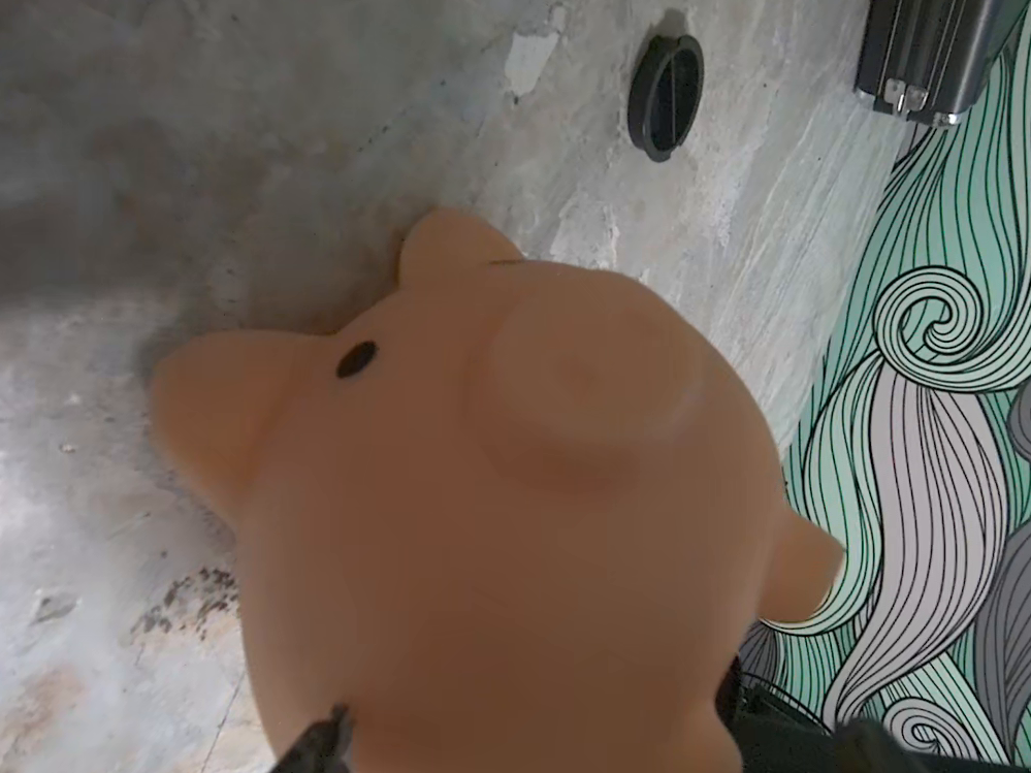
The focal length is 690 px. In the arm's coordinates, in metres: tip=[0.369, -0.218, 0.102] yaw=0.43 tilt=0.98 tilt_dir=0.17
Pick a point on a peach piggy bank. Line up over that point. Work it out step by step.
Peach piggy bank: pixel (493, 486)
Where the gripper would land: (531, 695)
Gap right in the image ≈ 0.013 m (measured parallel to the ground, though from here the point appears left of the landing spot)
Gap up in the image ≈ 0.021 m
Image right, in the arm's axes = (cos(yaw), sin(yaw)) = (cos(0.43), sin(0.43)) = (0.909, 0.417)
Image up, in the arm's axes = (-sin(yaw), cos(yaw)) = (-0.417, 0.909)
Move = gap right × image right + gap up × image up = 0.013 × (0.909, 0.417) + 0.021 × (-0.417, 0.909) = (0.003, 0.025) m
Goal = tip + move = (0.369, -0.218) + (0.003, 0.025) = (0.372, -0.193) m
Distance to move = √(0.003² + 0.025²) = 0.025 m
Lined up before moving (within 0.02 m)? 0.025 ≥ 0.02, so no
